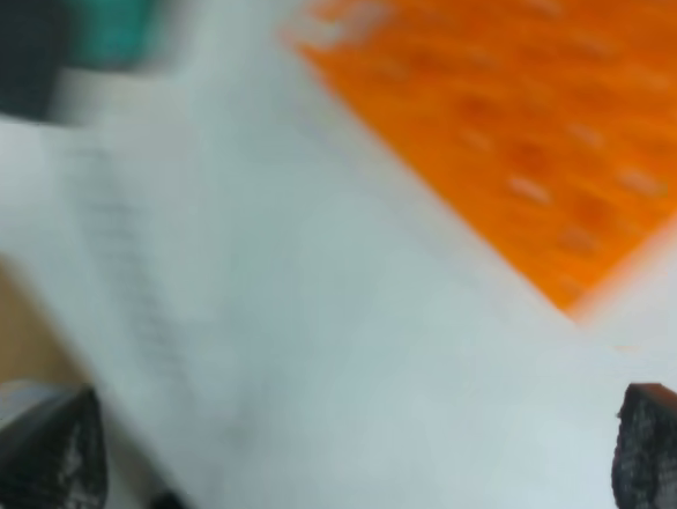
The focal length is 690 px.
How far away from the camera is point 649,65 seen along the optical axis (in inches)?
12.28

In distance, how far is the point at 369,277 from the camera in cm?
39.0

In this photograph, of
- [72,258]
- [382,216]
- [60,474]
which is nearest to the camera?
[60,474]

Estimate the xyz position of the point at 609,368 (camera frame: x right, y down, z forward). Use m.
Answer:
(0.132, 0.056, 0.344)

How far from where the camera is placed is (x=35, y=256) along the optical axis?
0.462 metres

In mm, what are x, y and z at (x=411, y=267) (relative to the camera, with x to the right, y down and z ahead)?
(40, 7, 383)

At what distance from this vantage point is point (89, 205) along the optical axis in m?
0.451

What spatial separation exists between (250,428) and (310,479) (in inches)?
1.78

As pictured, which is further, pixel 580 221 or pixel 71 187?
pixel 71 187

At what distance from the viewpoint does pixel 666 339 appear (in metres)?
0.338

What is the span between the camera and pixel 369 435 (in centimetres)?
37.7

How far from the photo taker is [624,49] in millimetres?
317

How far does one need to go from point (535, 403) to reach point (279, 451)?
143mm

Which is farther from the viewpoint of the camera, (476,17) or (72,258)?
(72,258)

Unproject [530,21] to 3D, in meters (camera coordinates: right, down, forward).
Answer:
(0.091, -0.110, 0.332)

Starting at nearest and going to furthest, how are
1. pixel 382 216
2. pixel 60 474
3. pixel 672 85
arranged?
1. pixel 60 474
2. pixel 672 85
3. pixel 382 216

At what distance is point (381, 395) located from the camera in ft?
1.239

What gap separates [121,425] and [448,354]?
0.674ft

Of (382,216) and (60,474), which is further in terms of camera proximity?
(382,216)

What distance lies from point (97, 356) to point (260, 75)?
201mm

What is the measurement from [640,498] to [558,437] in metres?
0.248

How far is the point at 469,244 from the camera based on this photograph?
0.375 m

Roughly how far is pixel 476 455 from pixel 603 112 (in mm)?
178
